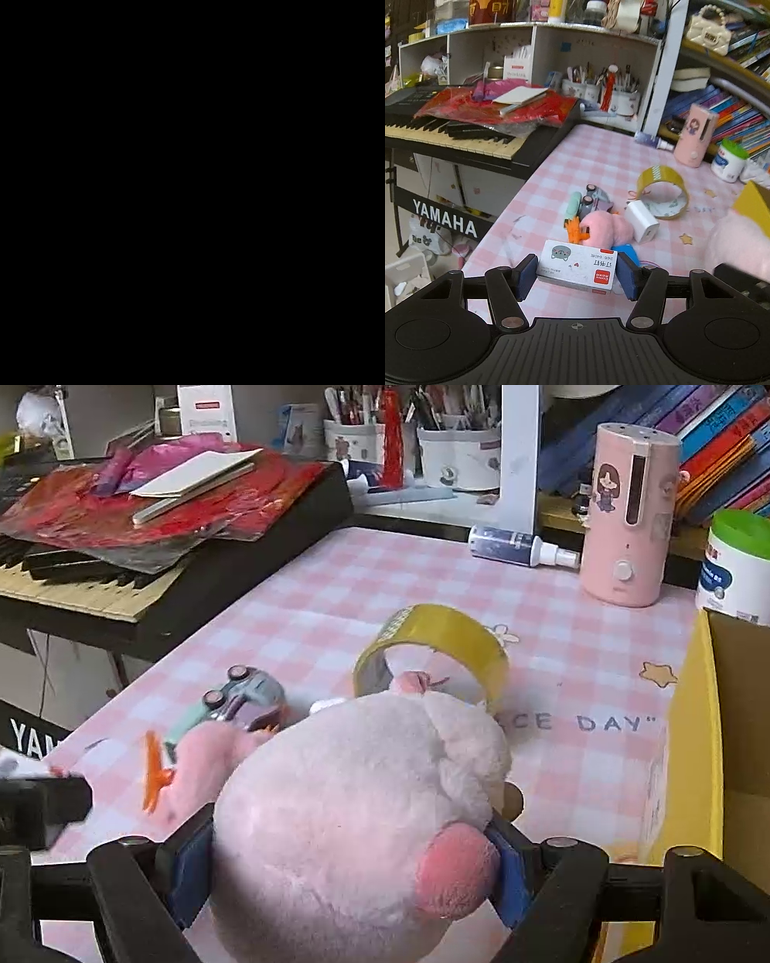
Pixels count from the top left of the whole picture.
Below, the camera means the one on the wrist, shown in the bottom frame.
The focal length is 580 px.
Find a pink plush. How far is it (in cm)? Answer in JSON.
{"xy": [358, 830], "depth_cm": 10.8}
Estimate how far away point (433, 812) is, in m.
0.109
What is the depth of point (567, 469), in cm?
60.5
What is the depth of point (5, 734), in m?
1.078
